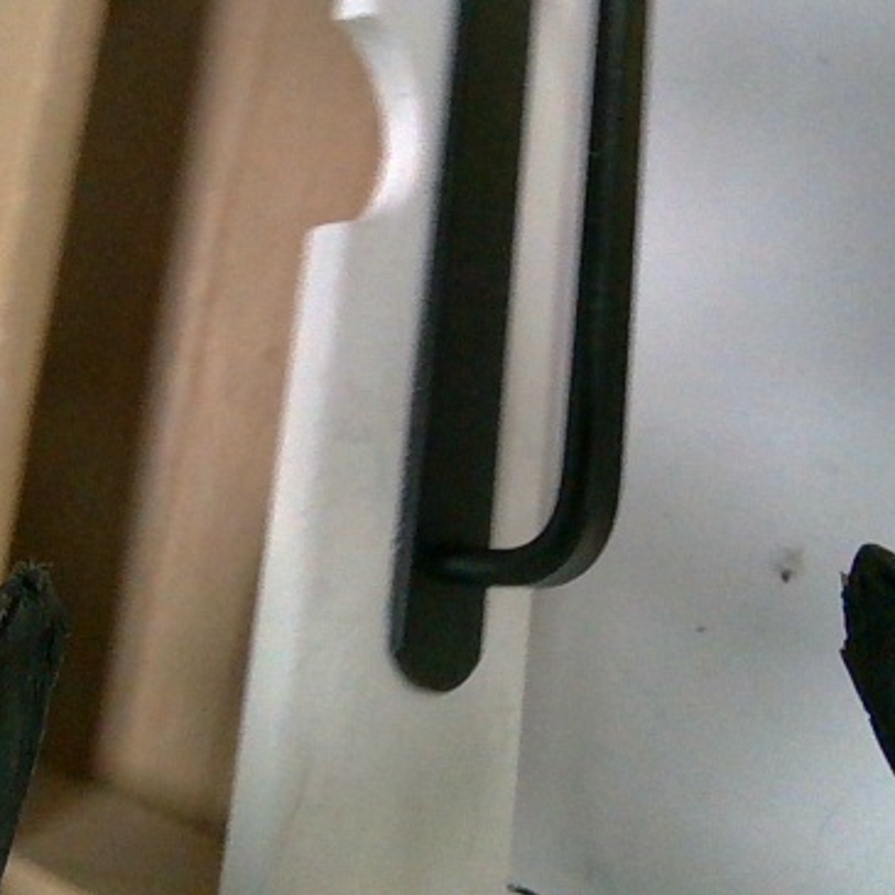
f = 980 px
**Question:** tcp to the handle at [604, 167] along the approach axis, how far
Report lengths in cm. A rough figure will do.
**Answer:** ~9 cm

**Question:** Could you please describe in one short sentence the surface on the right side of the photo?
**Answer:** It is a plain, pale grey surface with a few small dark specks.

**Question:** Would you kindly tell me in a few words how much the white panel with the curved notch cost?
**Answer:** Sorry, the photo can't show that.

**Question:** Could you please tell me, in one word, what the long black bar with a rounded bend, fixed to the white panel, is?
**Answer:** Handle

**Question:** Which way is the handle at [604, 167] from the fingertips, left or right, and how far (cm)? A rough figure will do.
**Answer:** right: 4 cm

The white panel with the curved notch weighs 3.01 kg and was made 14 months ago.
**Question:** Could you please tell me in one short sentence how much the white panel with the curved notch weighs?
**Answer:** The white panel weighs 3.01 kg.

